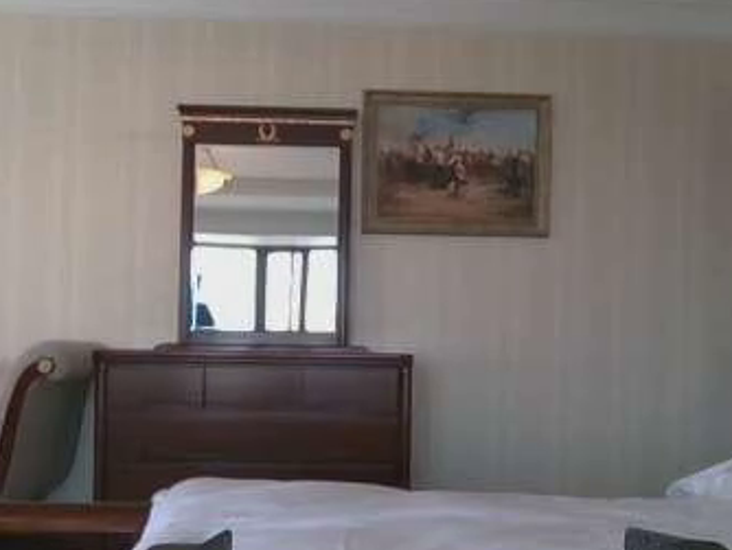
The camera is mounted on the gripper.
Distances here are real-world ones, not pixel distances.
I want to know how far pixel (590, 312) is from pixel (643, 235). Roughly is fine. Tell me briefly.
~0.4m
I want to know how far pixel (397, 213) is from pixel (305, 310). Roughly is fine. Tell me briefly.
~0.6m
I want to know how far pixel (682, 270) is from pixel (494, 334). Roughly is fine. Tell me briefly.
~0.9m
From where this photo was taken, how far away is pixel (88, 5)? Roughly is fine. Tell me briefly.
About 3.7m.
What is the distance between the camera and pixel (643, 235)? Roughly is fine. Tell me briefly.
3.8m from the camera.
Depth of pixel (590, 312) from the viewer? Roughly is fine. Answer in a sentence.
Its depth is about 3.7m.
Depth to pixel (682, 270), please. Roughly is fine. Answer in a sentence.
The camera is 3.8m from pixel (682, 270).
